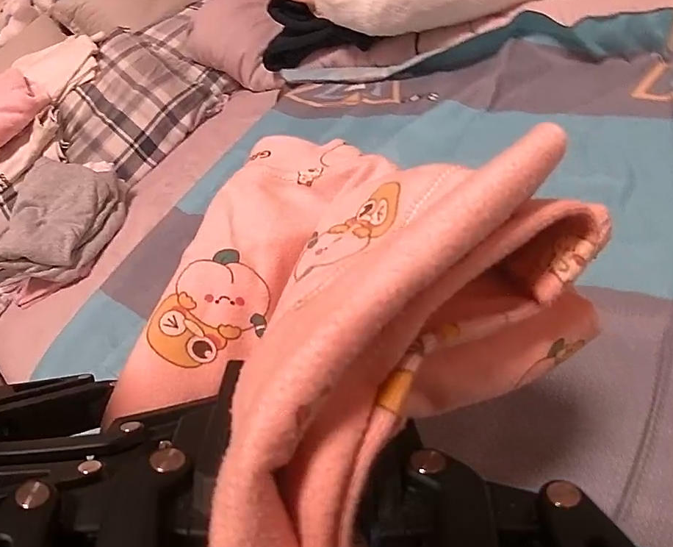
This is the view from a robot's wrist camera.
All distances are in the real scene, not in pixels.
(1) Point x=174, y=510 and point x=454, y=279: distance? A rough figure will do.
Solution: 67mm
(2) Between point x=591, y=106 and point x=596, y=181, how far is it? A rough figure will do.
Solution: 141mm
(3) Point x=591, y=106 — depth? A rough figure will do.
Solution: 417mm
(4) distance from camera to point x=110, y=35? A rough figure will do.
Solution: 867mm
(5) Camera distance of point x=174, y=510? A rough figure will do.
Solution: 71mm
